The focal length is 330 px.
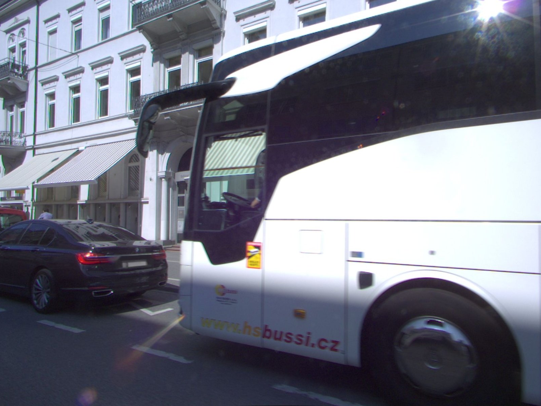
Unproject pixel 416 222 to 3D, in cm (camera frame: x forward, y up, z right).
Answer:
(261, -15, 117)

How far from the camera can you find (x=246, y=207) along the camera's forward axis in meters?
3.60

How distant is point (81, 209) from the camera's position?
18.3 metres

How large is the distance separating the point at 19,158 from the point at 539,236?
26393 millimetres

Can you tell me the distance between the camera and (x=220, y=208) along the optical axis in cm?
391

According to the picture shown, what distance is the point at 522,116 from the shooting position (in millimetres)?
2254

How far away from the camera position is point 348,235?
2.80 meters

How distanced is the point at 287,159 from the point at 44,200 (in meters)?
21.4

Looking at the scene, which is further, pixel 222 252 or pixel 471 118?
pixel 222 252

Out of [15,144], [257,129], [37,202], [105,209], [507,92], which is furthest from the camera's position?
[15,144]

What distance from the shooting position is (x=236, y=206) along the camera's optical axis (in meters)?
3.64

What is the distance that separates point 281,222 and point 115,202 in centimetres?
1606

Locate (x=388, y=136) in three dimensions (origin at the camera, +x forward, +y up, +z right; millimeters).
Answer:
(2688, 518, 965)

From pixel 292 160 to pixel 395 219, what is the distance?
1033 mm

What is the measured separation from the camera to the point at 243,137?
3499 millimetres

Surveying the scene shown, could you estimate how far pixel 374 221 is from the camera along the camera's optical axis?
108 inches

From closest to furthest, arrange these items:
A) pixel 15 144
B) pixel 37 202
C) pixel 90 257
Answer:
1. pixel 90 257
2. pixel 37 202
3. pixel 15 144

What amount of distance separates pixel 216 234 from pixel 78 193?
18866 millimetres

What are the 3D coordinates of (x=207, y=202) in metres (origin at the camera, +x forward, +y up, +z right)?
(3.75, 0.00, -0.71)

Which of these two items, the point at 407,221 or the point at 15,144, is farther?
the point at 15,144

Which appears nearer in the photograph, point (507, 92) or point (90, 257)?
point (507, 92)

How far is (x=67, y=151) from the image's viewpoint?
1854 centimetres

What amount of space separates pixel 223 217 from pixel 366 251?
5.17 ft
